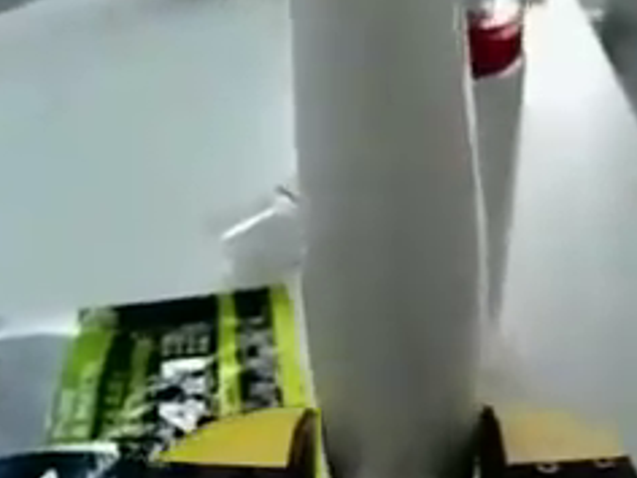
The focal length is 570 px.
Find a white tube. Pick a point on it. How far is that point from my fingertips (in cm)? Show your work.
Where the fingertips would meet: pixel (367, 385), depth ≈ 12.4 cm
White tube: pixel (376, 149), depth ≈ 7.1 cm
Ahead = object depth - fingertip depth = 7.1 - 12.4 = -5.3 cm
Right of the fingertips ≈ 0.2 cm
Down from the fingertips ≈ -5.2 cm
Total distance = √(ahead² + right² + down²) = √((-5.3)² + 0.2² + (-5.2)²) = 7.4 cm
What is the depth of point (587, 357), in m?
0.200
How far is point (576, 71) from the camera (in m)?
0.494
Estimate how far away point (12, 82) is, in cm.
54.5
